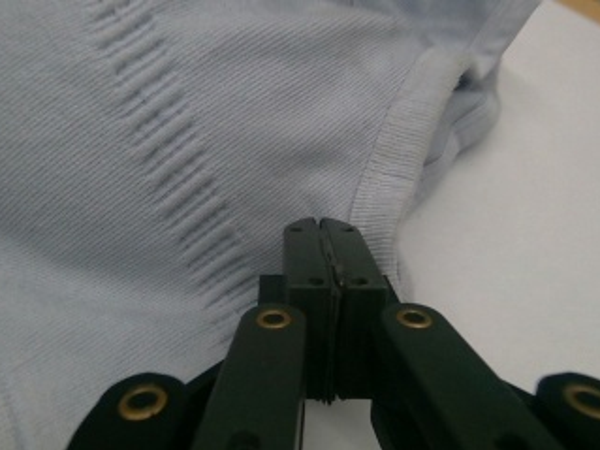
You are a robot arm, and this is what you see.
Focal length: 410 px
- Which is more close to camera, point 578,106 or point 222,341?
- point 222,341
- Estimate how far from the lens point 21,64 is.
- 8.7 cm
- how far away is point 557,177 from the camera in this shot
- 18.3 cm
